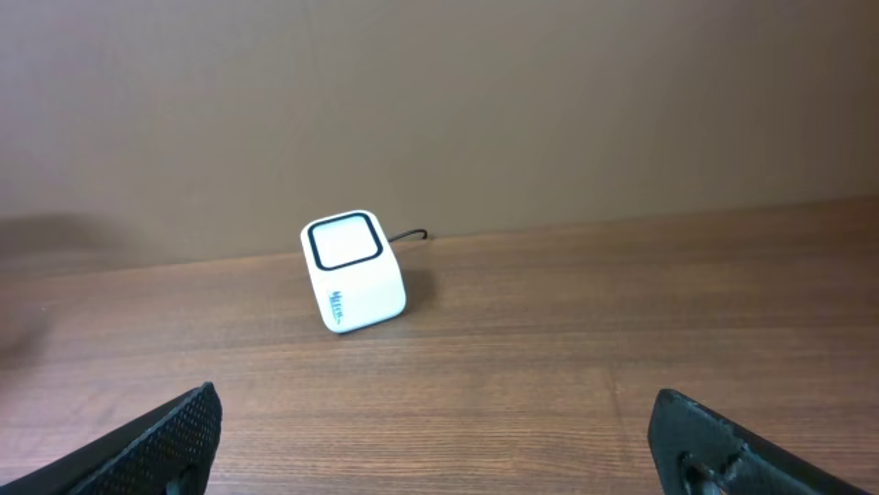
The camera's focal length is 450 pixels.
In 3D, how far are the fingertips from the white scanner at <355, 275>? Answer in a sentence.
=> The white scanner at <355, 275> is located 366 millimeters from the end effector's fingertips.
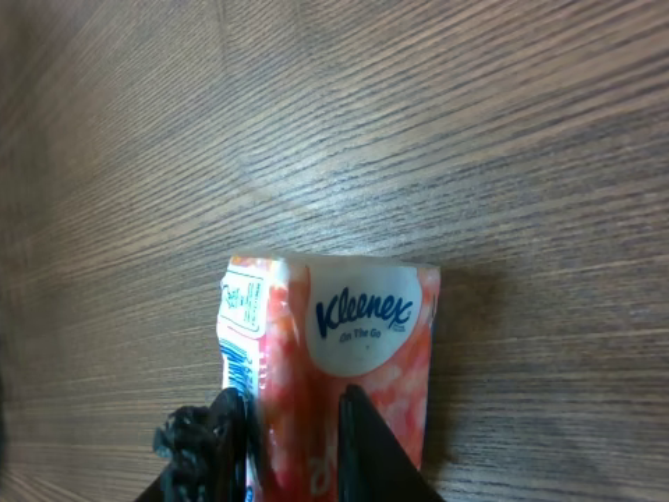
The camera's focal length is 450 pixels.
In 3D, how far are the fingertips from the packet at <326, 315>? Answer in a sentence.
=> The packet at <326, 315> is located 25 millimeters from the end effector's fingertips.
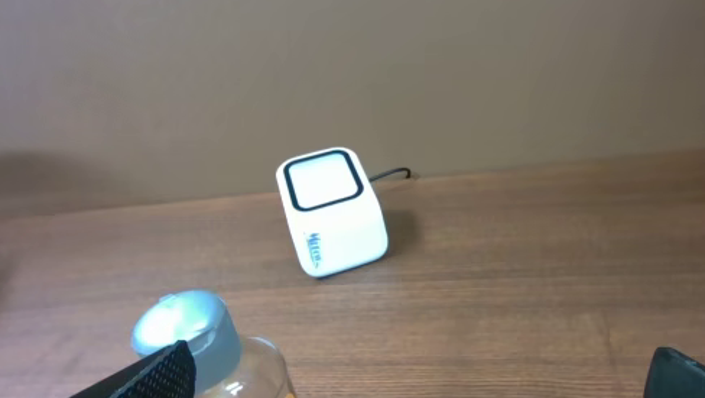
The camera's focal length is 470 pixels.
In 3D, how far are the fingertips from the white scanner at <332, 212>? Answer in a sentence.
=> The white scanner at <332, 212> is located 367 millimeters from the end effector's fingertips.
